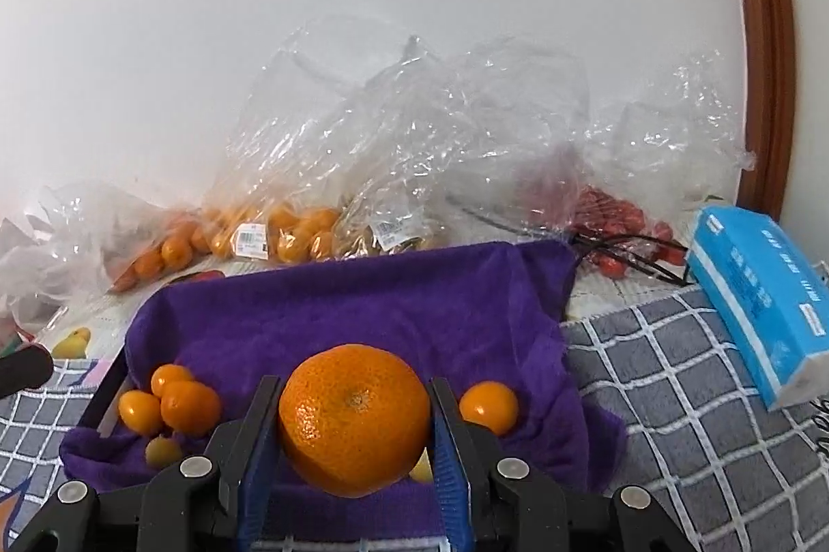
More than 71 millimetres wide: is that true of the large orange? (Y/N) N
Camera-to-large orange range in mm? 95 millimetres
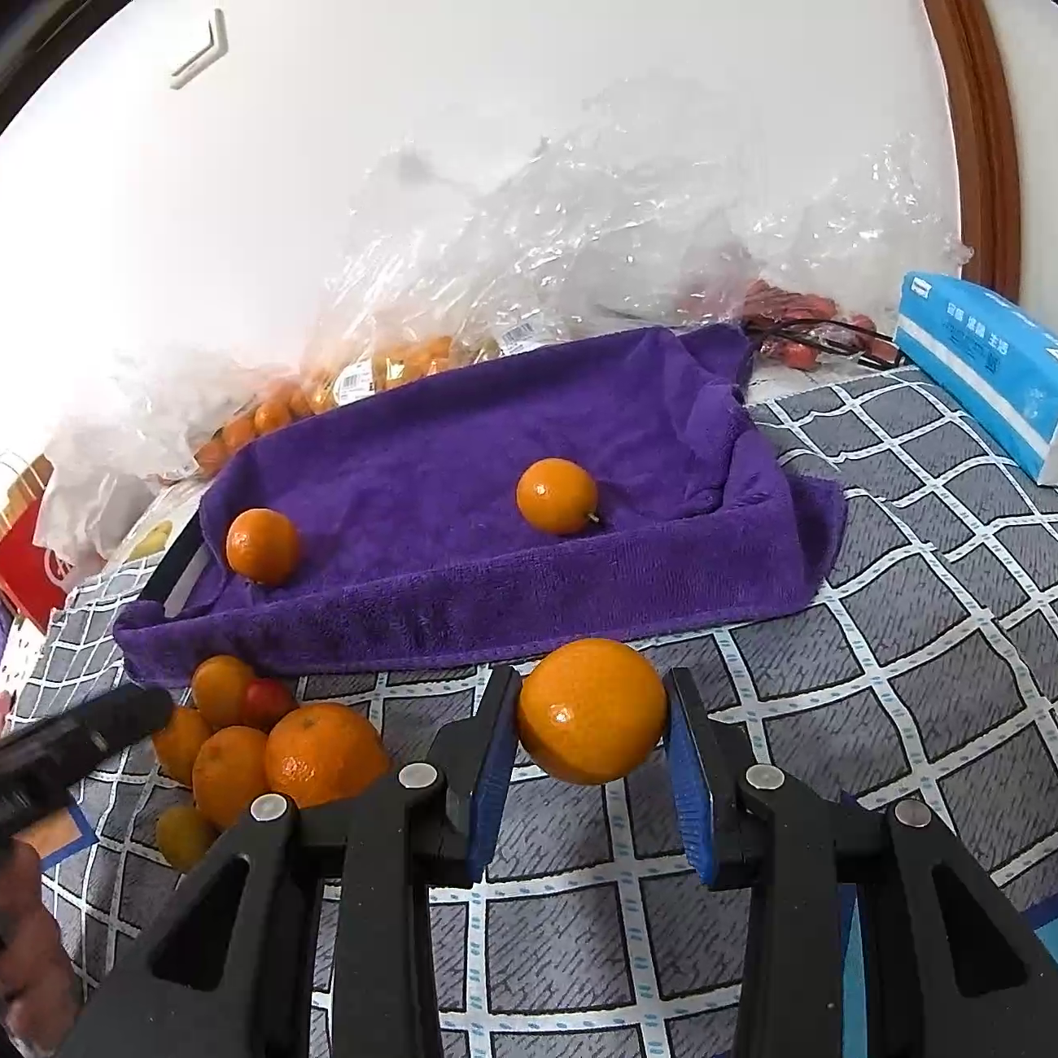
More than 19 millimetres wide: is that true of the orange? (Y/N) Y
Camera-to-orange range in mm? 97 millimetres
